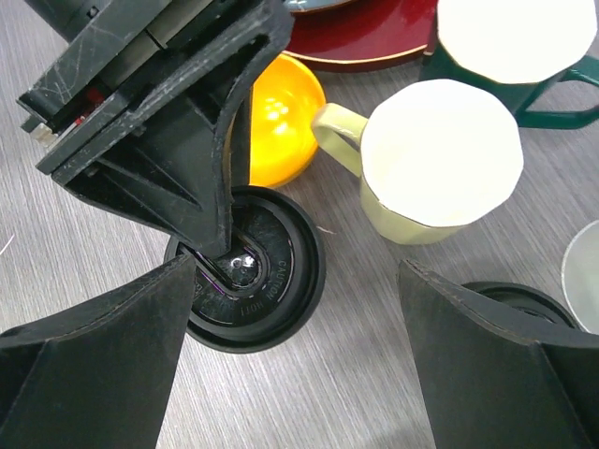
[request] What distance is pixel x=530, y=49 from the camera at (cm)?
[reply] 20.0
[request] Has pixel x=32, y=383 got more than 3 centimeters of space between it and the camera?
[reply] Yes
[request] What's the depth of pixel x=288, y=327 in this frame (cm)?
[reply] 18.2
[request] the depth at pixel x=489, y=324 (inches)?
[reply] 3.2
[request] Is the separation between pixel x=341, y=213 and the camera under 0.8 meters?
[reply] Yes
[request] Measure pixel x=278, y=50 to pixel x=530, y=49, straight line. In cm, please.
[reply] 17.4
